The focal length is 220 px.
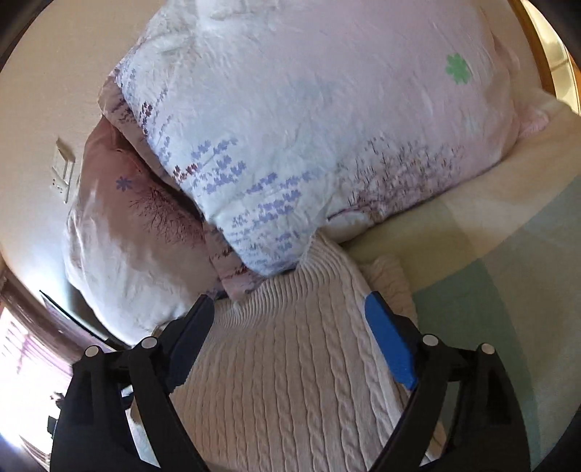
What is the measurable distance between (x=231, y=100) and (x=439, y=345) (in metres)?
0.19

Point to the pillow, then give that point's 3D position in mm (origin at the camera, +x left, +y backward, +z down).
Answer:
(309,127), at (-13, -143, -77)

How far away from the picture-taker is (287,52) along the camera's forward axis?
0.11 m

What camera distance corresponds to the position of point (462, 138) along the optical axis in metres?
0.12

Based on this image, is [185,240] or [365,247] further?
[185,240]

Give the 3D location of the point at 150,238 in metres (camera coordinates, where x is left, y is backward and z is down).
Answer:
(0.178, -0.246, 0.001)

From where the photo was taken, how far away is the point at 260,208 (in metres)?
0.20

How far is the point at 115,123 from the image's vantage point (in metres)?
0.20

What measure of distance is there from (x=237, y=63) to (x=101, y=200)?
235 millimetres

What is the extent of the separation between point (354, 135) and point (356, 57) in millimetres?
57

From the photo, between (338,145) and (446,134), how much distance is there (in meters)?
0.09

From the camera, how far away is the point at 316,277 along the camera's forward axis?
0.21 metres

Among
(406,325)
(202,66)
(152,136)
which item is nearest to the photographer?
(406,325)

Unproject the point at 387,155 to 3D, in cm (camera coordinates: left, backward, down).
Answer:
(-7.2, -14.7, -6.1)

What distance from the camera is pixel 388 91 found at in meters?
0.12

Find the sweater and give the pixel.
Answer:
(291, 381)

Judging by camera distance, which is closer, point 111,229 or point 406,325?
point 406,325

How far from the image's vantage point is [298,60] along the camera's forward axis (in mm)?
112

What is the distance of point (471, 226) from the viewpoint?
131 millimetres
